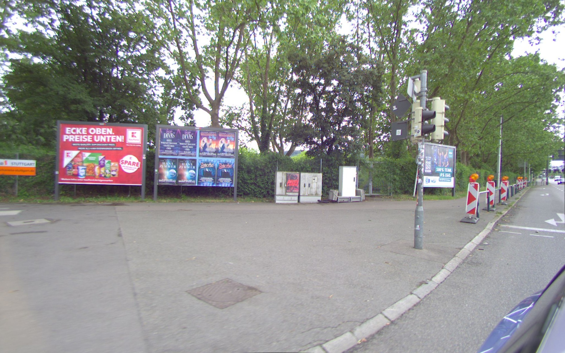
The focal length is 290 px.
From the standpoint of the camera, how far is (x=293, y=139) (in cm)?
1674

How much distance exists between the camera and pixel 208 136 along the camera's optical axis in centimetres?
1400

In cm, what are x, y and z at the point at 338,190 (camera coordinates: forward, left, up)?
(1440, -296, -84)

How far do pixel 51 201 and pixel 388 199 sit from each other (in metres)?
16.6

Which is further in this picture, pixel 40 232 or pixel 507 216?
pixel 507 216

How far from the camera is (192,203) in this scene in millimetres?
12886

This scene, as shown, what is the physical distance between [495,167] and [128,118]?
177ft

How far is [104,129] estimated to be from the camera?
524 inches

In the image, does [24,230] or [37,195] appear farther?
[37,195]

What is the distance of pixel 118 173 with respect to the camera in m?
13.4

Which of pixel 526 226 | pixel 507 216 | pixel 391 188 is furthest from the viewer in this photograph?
pixel 391 188

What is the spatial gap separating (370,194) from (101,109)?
790 inches

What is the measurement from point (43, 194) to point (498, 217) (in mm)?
19511

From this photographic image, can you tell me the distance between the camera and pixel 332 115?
1586 cm

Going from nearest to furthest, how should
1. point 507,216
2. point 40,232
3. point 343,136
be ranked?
point 40,232, point 507,216, point 343,136

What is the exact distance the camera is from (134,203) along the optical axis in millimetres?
12521

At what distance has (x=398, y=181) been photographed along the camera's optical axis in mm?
18751

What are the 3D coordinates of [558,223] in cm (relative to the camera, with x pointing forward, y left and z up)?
(1003, -961, -165)

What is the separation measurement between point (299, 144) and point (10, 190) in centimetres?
1464

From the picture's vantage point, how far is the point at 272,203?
13.5 metres

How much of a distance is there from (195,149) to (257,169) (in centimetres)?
348

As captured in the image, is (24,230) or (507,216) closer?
(24,230)

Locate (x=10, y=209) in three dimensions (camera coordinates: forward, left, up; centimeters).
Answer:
(1033, 949, -122)
